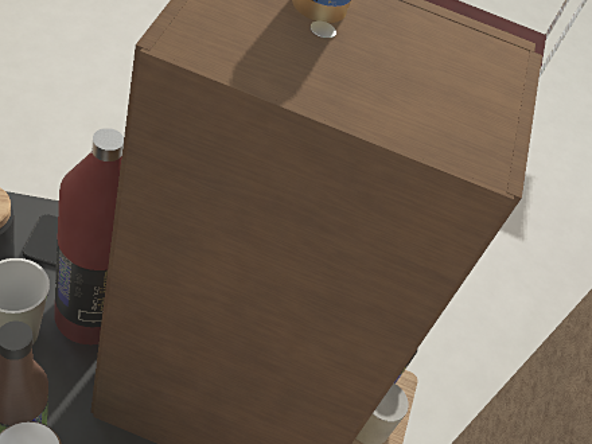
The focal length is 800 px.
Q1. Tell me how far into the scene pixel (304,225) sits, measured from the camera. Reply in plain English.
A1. Depth: 59.5 cm.

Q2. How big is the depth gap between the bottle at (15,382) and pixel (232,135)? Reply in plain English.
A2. By about 18.4 cm.

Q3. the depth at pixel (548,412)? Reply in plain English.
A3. Approximately 130.1 cm.

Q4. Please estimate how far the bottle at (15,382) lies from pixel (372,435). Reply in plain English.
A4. 42.9 cm

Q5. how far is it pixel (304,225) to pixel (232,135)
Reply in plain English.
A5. Close to 9.0 cm.

